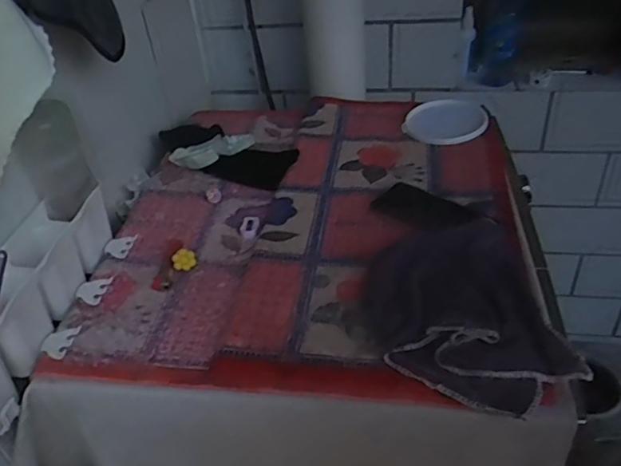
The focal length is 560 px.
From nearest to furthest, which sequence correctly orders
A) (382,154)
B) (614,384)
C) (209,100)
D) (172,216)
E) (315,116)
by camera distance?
(172,216) → (382,154) → (315,116) → (209,100) → (614,384)

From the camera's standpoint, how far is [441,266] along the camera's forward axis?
60.2 cm

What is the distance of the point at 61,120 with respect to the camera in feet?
2.065

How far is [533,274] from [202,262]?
0.394 metres

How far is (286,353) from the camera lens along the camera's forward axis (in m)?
0.557

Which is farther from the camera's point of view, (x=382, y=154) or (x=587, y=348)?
(x=587, y=348)

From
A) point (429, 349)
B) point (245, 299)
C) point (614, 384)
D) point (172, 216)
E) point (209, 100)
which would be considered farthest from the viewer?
point (614, 384)

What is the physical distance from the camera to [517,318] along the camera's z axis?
0.533 metres

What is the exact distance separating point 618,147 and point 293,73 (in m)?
0.673

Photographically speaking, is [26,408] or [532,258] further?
[532,258]

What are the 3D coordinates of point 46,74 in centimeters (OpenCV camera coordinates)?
(-25.9, -15.6, 54.6)

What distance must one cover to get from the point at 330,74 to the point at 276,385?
79.4 centimetres

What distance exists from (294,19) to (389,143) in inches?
14.73

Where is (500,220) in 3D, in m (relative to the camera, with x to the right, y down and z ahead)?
(0.230, -0.015, 0.676)

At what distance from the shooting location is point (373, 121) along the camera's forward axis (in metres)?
0.979

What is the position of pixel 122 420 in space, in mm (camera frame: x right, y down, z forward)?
(-192, 192, 568)

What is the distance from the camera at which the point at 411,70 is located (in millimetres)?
1175

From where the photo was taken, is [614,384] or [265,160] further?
[614,384]

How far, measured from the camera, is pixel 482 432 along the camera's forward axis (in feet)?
1.629

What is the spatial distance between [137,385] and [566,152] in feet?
3.165

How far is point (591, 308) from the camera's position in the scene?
1.415m

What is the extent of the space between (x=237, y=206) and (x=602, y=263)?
0.964 metres

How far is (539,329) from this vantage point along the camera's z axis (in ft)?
1.761
